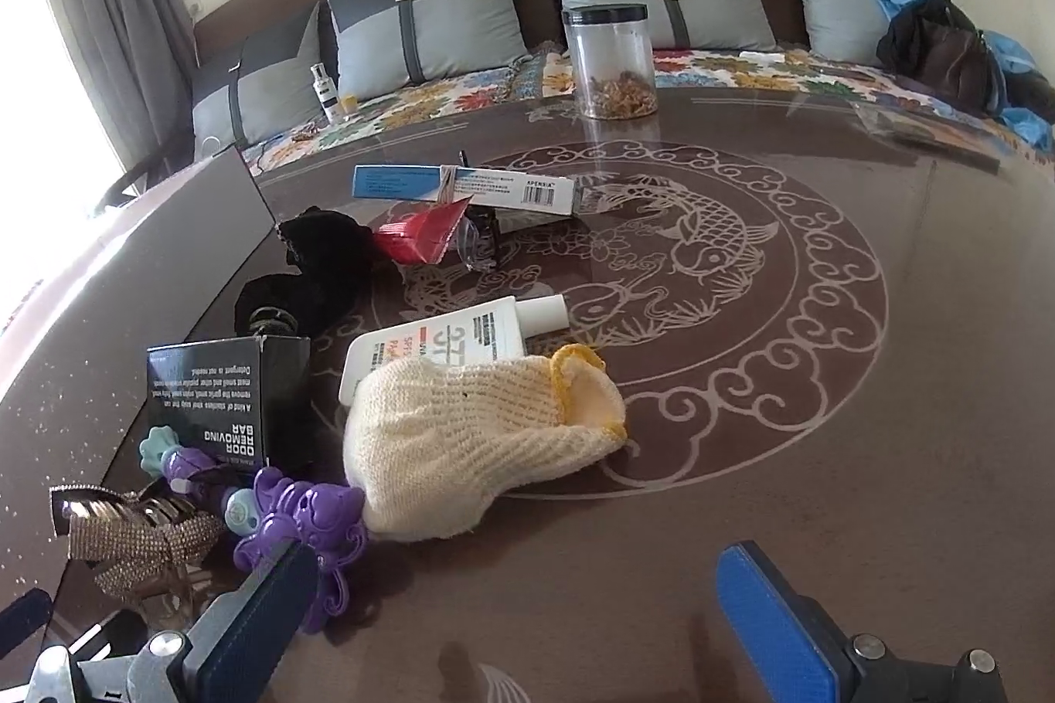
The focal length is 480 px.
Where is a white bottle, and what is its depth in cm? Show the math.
Pixel: (481, 333)
Edge pixels: (342, 373), (565, 311)
Span in the image = √((565 − 342)² + (373 − 311)²) = 231 px
Real span ≈ 10.6 cm
Distance from the camera = focal length × real span / span in the image = 480 × 10.6 / 231 = 22.0 cm
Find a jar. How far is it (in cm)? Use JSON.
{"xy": [610, 43], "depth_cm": 34.5}
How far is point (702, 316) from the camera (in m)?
0.210
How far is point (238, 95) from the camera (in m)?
1.081
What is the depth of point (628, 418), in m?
0.184
